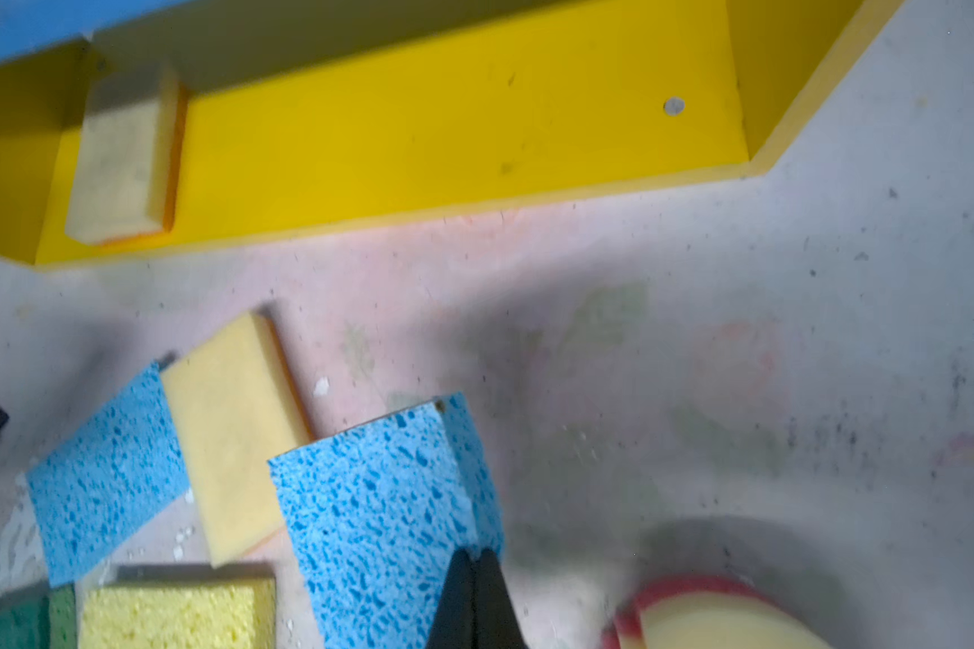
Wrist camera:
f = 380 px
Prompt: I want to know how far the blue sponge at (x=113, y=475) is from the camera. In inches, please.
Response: 9.4 in from the camera.

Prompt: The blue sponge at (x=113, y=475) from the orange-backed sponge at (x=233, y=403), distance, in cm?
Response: Best guess: 10.1 cm.

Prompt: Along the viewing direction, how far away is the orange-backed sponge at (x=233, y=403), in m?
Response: 0.219 m or so.

